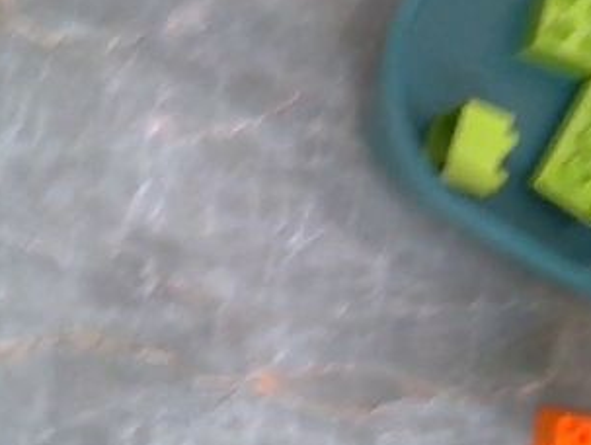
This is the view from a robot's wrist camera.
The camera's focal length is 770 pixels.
Tell me how far into the scene the spot at (258,311) sits, measured from the camera.
29.6 centimetres
I'd like the distance from the camera to the spot at (192,250).
29.3 centimetres
Is the separation between the spot at (252,395) and the camera under 10 centimetres? Yes or no?
no
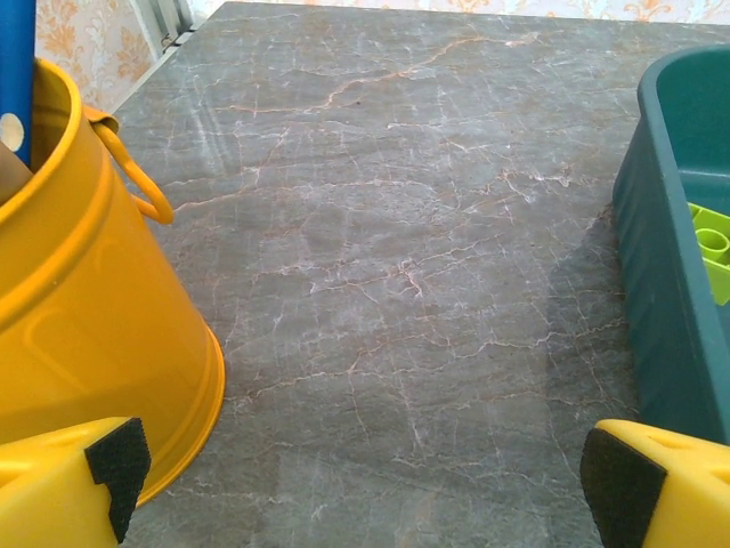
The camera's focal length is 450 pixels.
Tell me how far into the scene the spot at (188,337) sits, measured from the camera.
14.9 centimetres
I'd like the distance from the camera to the spot at (646,29).
35.3 centimetres
Is the separation between the spot at (50,364) and the camera under 5.8 centimetres? Yes or no?
no
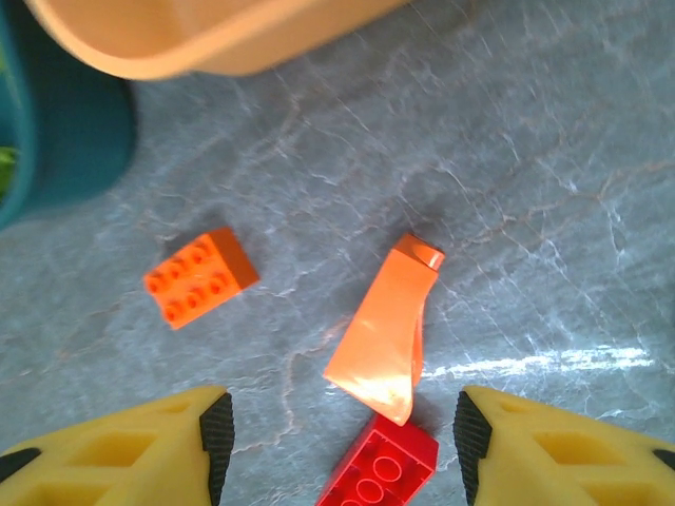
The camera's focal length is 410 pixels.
Tell me how far into the scene the spot at (417,167) sits, measured from the camera.
17.1 centimetres
I'd like the distance from the camera to the spot at (538,175).
15.8 centimetres
Is the separation between the spot at (498,454) and the camera under 13 centimetres? Yes or no?
yes
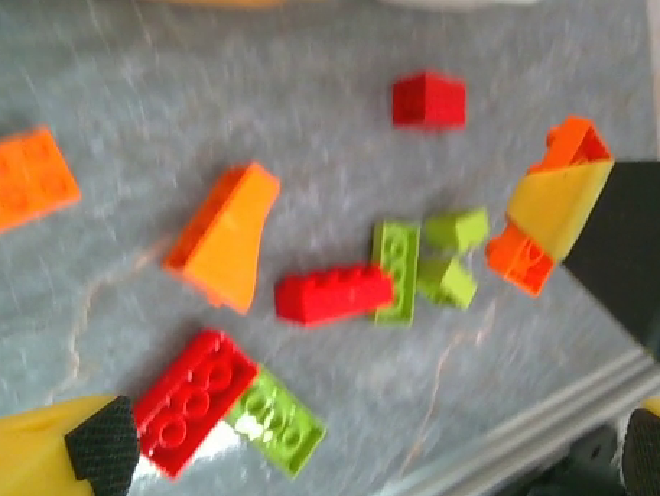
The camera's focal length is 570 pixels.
Tell me how far into the scene the spot at (202,90) sits, measured from the camera.
30.1 centimetres
I'd like the distance from the camera to the spot at (459,333).
42.1 centimetres
Is the separation between the spot at (379,126) and the camera under 48 centimetres? Yes or no?
yes
